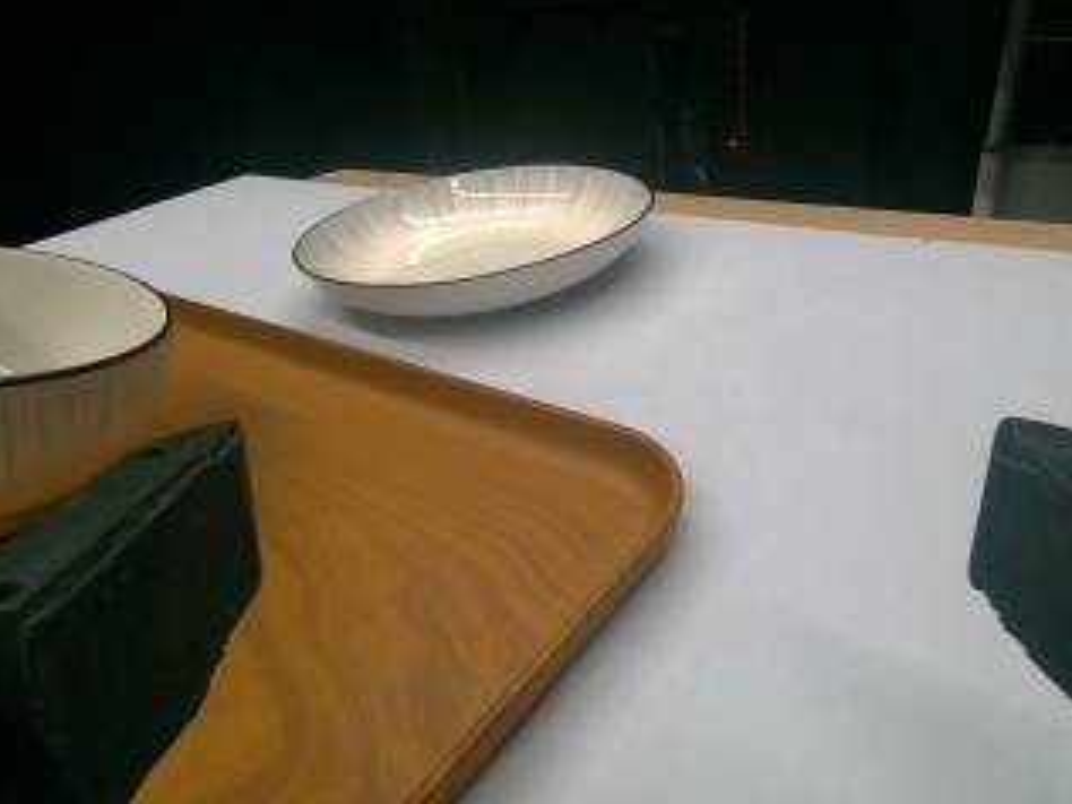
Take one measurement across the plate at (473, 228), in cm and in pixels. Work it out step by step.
True size ≈ 16.6 cm
Edge pixels: (310, 275), (649, 207)
Size in the image = √((649 - 310)² + (275 - 207)²) = 346 px
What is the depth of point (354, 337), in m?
0.337
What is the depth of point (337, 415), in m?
0.274
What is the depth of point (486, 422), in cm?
25.3
